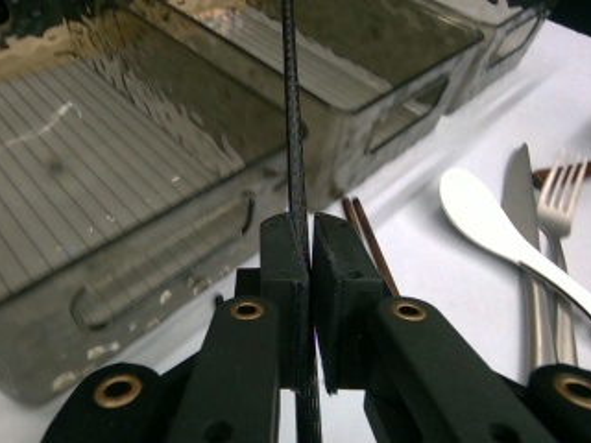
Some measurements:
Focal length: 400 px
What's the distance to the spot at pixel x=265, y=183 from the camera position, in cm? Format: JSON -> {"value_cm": 17.8}
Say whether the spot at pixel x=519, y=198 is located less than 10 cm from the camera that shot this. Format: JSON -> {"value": false}
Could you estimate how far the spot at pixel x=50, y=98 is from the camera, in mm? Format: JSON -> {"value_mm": 279}
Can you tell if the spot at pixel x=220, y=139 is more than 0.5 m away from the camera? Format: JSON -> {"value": false}
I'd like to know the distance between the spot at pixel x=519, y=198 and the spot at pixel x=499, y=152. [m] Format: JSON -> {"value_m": 0.055}
